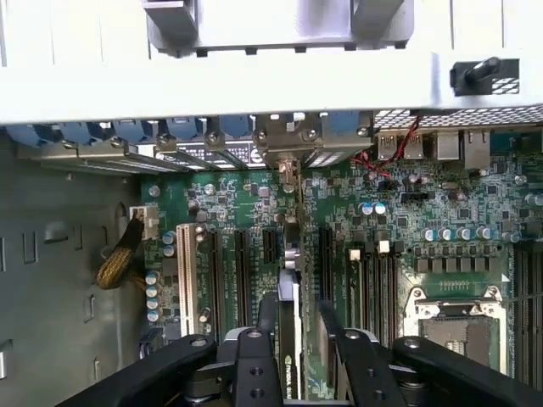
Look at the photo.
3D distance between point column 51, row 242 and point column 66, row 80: 10.0 cm
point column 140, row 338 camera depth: 25.0 cm
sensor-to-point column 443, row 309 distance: 24.4 cm
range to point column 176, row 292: 25.1 cm
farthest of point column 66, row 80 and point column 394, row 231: Point column 394, row 231
